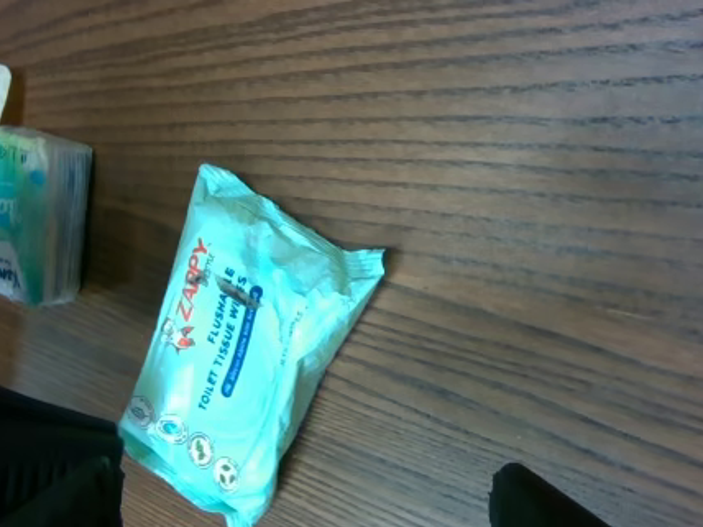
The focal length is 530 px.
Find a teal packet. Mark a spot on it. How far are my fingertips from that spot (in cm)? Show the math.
Where the fingertips would meet: pixel (319, 488), depth ≈ 9.5 cm
Teal packet: pixel (268, 293), depth ≈ 18.0 cm
Ahead = object depth − fingertip depth = 18.0 − 9.5 = 8.5 cm
Right of the fingertips ≈ -1.7 cm
Down from the fingertips ≈ -3.5 cm
Distance = √(ahead² + right² + down²) = √(8.5² + (-1.7)² + (-3.5)²) = 9.3 cm
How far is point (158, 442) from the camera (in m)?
0.22
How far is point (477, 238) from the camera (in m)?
0.17
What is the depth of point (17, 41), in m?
0.26
